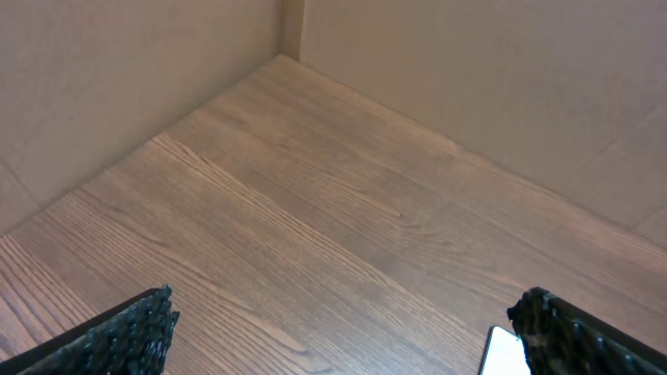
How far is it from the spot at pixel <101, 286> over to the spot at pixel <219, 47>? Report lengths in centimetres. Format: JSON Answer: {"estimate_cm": 49.1}
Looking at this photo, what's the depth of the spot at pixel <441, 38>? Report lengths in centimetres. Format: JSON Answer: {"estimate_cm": 63.7}
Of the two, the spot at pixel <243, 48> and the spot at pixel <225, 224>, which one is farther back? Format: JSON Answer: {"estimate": "spot at pixel <243, 48>"}
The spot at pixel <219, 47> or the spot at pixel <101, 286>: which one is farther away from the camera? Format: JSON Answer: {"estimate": "spot at pixel <219, 47>"}
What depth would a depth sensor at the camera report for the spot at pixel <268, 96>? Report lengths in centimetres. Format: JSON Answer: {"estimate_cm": 75.7}
